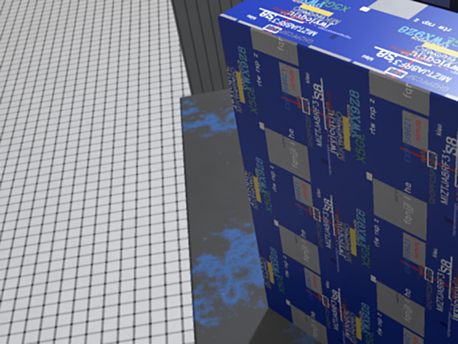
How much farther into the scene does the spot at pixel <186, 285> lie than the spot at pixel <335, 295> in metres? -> 1.247
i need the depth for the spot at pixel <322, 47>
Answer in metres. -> 0.313
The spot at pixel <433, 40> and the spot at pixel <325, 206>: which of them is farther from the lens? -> spot at pixel <325, 206>
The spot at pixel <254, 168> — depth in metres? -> 0.399
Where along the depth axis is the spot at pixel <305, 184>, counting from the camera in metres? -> 0.371
